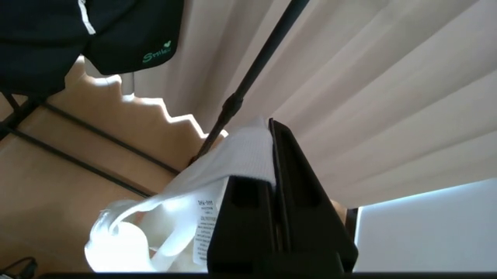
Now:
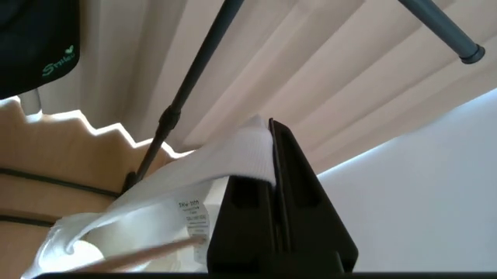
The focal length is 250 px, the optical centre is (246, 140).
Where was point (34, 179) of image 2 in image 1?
[120, 146]
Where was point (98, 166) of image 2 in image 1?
[169, 145]
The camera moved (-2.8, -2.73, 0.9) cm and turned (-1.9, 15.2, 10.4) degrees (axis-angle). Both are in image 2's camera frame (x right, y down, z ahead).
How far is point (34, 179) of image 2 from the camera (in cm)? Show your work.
Same point in image 1: (120, 146)
Lens distortion: small
Corrected for the turn = (120, 146) rotated by (1.9, -15.2, -10.4) degrees = (25, 172)
Shift in x = 25 − 34 = -9 px, too small to triangulate
Depth ≈ 94.4 cm
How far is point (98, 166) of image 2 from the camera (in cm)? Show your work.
Same point in image 1: (169, 145)
Lens distortion: small
Corrected for the turn = (169, 145) rotated by (1.9, -15.2, -10.4) degrees = (90, 159)
Shift in x = 90 − 98 = -8 px, too small to triangulate
Depth ≈ 107.9 cm
